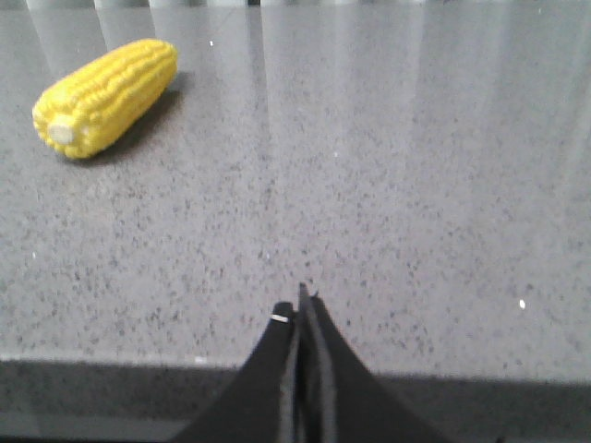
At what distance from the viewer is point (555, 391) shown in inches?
6.36

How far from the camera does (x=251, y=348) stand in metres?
0.174

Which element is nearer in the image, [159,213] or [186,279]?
[186,279]

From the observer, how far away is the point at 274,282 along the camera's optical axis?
203 millimetres

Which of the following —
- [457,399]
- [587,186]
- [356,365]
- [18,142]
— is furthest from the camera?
[18,142]

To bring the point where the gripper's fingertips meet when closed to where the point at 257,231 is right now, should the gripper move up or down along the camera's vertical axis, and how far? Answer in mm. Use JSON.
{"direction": "up", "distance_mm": 21}

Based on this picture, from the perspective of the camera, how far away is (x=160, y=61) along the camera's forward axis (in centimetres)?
36.4

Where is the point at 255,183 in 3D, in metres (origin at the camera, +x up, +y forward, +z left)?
(0.017, 0.273, 0.022)

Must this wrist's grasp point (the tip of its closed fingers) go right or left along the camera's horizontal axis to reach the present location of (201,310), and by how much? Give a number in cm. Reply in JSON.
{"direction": "left", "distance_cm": 4.1}

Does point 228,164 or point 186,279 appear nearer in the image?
point 186,279

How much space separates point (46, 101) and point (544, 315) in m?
0.287

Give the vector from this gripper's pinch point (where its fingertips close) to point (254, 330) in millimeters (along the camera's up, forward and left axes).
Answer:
(-16, 65, 18)

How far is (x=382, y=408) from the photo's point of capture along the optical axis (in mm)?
68

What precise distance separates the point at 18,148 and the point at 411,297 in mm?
285

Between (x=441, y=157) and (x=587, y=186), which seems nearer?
(x=587, y=186)

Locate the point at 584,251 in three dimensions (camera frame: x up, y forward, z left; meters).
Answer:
(-0.019, 0.214, -0.136)

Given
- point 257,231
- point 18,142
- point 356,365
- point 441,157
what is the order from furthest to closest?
point 18,142, point 441,157, point 257,231, point 356,365

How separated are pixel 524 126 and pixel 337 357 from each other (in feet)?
0.981

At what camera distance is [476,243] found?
8.69 inches

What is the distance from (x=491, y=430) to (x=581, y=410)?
0.032 meters

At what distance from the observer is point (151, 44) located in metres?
0.374

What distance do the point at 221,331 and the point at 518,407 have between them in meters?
0.114

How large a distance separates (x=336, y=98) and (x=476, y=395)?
27.1 centimetres

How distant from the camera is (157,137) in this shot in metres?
0.329

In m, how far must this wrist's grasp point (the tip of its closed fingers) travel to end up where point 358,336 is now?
0.067

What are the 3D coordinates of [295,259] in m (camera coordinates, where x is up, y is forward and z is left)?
(-0.023, 0.215, -0.001)

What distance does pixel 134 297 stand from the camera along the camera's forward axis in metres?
0.198
